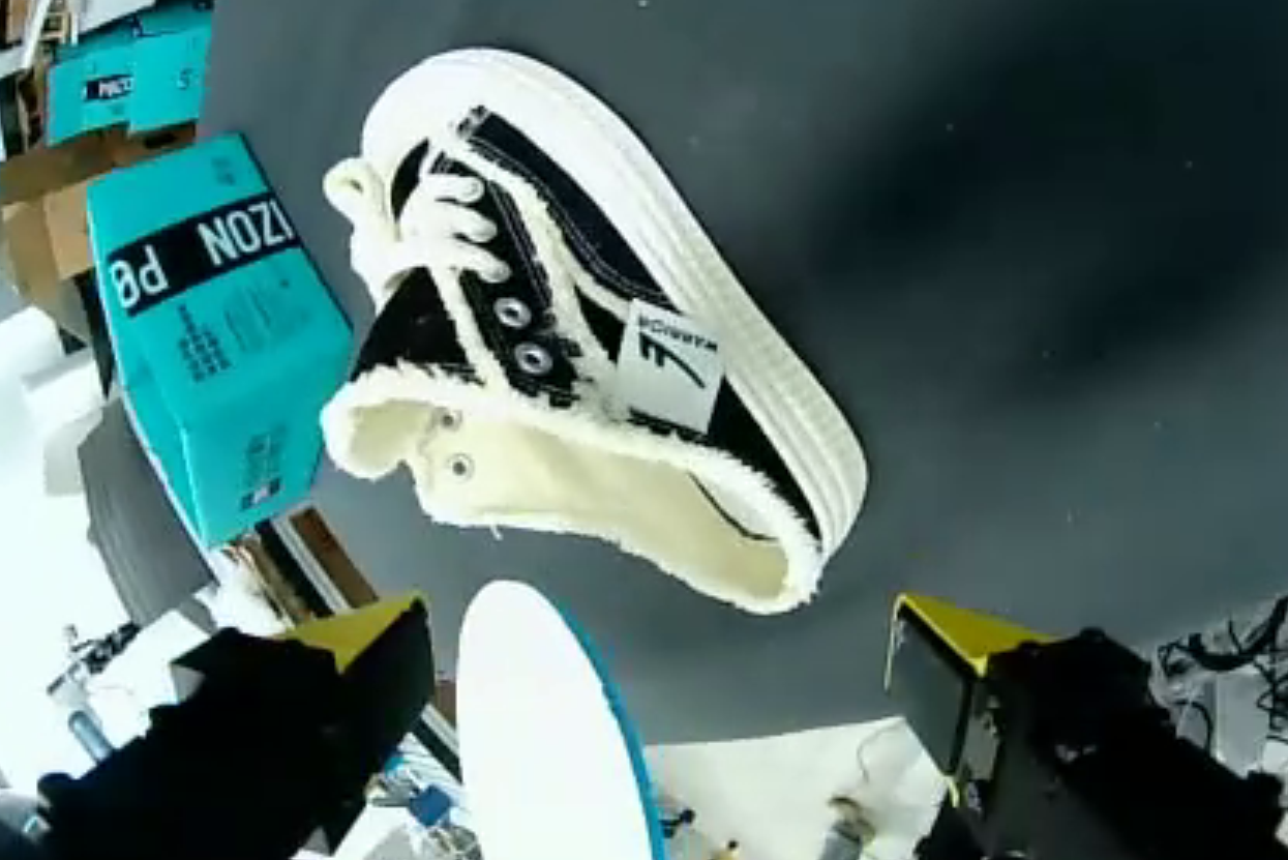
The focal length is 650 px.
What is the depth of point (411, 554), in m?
0.544
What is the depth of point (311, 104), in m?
0.361
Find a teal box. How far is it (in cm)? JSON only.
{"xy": [221, 327], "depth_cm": 37.1}
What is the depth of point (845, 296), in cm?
21.0
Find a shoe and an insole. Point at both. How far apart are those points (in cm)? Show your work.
Shoe: at (581, 358), depth ≈ 18.8 cm
Insole: at (563, 811), depth ≈ 17.0 cm
Gap across the image ≈ 14.5 cm
Depth gap = 18.8 − 17.0 = 1.8 cm
Total distance = √(gap across the image² + depth gap²) = √(14.5² + 1.8²) = 14.6 cm
